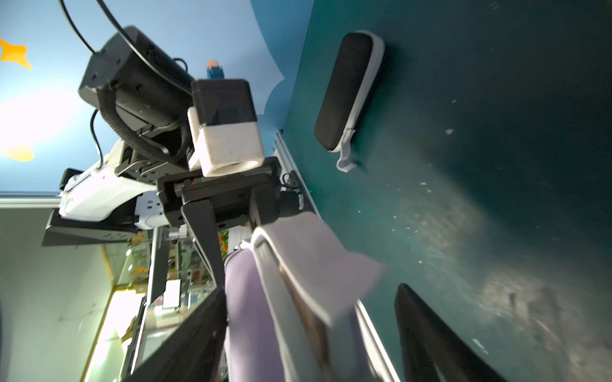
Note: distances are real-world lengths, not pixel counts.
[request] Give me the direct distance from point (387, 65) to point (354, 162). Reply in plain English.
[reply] Taking depth into account, point (387, 65) and point (354, 162) are 139 mm apart.
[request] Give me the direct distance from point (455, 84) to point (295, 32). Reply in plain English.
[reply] Taking depth into account, point (455, 84) and point (295, 32) are 525 mm apart.
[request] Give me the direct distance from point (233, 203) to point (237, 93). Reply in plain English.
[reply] Taking depth into account, point (233, 203) and point (237, 93) are 96 mm apart.
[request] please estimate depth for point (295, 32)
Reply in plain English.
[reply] From the viewpoint of this photo, point (295, 32) is 610 mm away.
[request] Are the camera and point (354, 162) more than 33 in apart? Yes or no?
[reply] No
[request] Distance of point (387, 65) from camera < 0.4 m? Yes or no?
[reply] Yes
